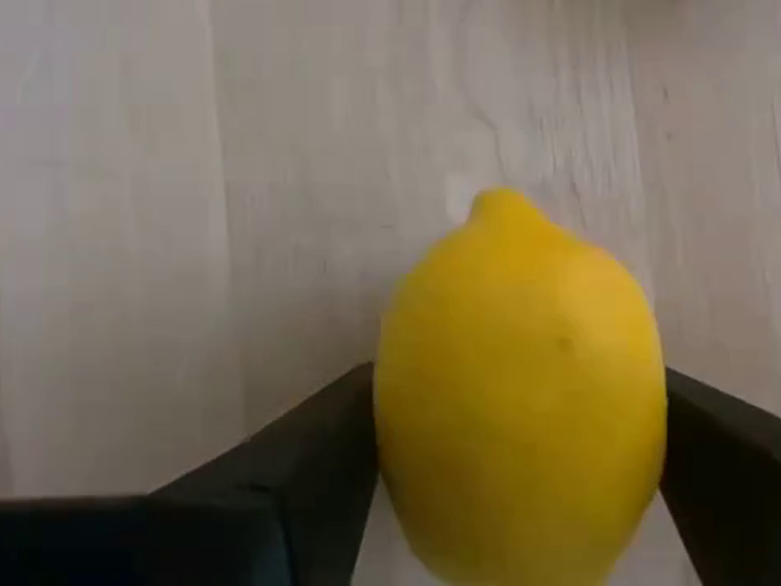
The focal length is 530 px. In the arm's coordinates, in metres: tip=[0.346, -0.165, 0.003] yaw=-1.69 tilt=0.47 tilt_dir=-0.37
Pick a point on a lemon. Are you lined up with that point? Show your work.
Lemon: pixel (519, 391)
Going straight down, the gripper lands at: (515, 384)
Error right in the image ≈ -0.007 m
Error up in the image ≈ 0.002 m
Image right, in the arm's axes = (cos(yaw), sin(yaw)) = (cos(-1.69), sin(-1.69)) = (-0.119, -0.993)
Image up, in the arm's axes = (-sin(yaw), cos(yaw)) = (0.993, -0.119)
Move = error right · image right + error up · image up = -0.007 · (-0.119, -0.993) + 0.002 · (0.993, -0.119) = (0.003, 0.007) m
Goal = tip + move = (0.346, -0.165) + (0.003, 0.007) = (0.349, -0.158) m
Distance to move = √(0.003² + 0.007²) = 0.008 m
Lined up (within 0.02 m)? 0.008 < 0.02, so yes
